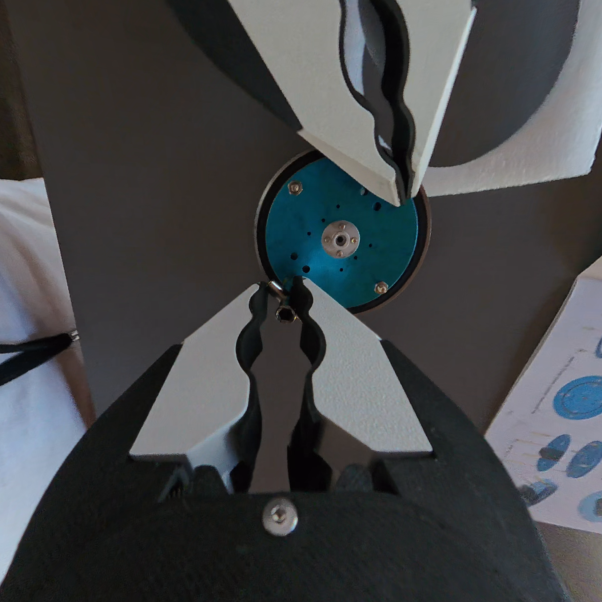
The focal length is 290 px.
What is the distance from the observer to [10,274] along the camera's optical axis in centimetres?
23.0

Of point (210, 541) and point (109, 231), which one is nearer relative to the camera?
point (210, 541)

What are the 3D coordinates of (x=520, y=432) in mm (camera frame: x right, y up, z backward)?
(168, -102, -232)

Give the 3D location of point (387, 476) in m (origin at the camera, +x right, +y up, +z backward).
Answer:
(0.018, -0.036, -0.060)

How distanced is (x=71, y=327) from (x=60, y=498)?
0.868 ft

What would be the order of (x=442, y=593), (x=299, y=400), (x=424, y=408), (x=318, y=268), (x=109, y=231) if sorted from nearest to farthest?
(x=442, y=593)
(x=424, y=408)
(x=318, y=268)
(x=109, y=231)
(x=299, y=400)

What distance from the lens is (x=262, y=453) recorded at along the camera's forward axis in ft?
0.820

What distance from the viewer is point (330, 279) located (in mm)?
169

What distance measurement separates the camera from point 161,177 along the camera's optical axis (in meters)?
0.176

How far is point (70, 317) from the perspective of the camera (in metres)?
0.259

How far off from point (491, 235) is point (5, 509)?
37.9cm

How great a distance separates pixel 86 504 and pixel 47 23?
0.229 meters

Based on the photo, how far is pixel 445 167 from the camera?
16.0 cm

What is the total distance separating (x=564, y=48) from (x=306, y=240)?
0.151 m

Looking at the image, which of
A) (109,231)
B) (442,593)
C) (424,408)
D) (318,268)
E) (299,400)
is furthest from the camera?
(299,400)

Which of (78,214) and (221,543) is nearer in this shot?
(221,543)

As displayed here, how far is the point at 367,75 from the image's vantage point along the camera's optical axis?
15.7 cm

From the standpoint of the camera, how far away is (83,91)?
162mm

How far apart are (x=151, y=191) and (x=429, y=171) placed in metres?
0.161

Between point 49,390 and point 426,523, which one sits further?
point 49,390

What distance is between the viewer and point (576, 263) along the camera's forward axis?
188 mm

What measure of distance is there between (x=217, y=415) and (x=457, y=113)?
187 mm

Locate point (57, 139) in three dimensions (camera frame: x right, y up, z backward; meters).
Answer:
(-0.146, 0.096, -0.170)
